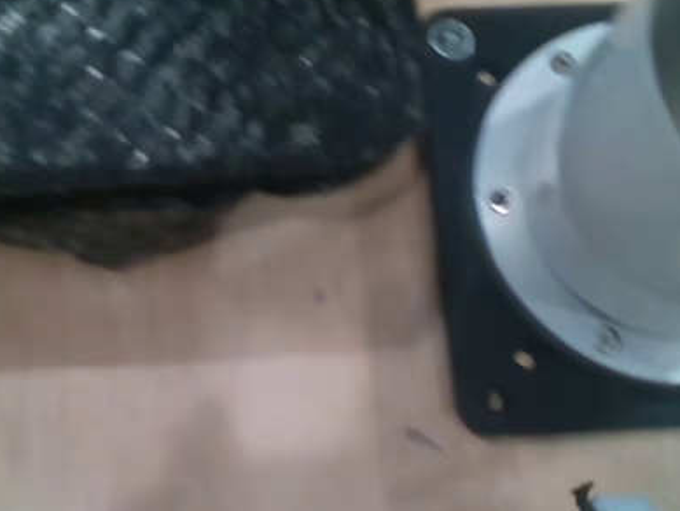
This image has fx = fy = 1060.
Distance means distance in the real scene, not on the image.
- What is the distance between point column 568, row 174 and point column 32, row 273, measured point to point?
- 17.0 centimeters
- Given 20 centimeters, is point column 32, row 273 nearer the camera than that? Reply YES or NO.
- NO
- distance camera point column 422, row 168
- Roughly 36.1 centimeters.
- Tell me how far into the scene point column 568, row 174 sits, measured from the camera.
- Approximately 32.7 centimeters.
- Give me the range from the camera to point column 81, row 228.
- Roughly 29.6 centimeters from the viewpoint.
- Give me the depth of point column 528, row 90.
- Roughly 35.5 centimeters.
